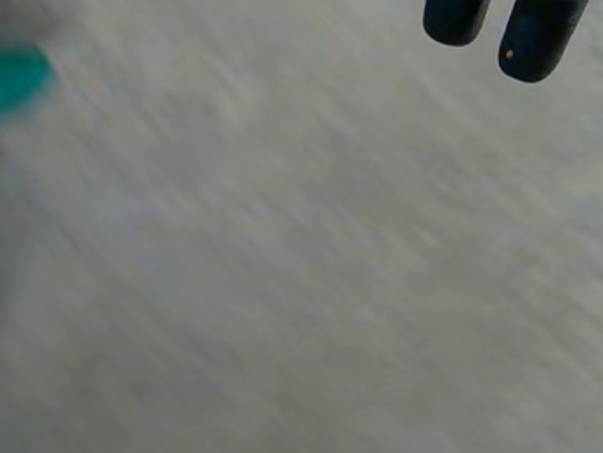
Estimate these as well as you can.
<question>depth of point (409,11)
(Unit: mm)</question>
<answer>678</answer>
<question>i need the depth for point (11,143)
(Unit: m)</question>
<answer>0.682</answer>
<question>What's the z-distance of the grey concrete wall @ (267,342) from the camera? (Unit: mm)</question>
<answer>815</answer>
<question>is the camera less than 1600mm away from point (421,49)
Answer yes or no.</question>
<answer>Yes.</answer>
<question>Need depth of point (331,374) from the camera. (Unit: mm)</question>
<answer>842</answer>
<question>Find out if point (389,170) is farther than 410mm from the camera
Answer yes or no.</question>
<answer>Yes.</answer>
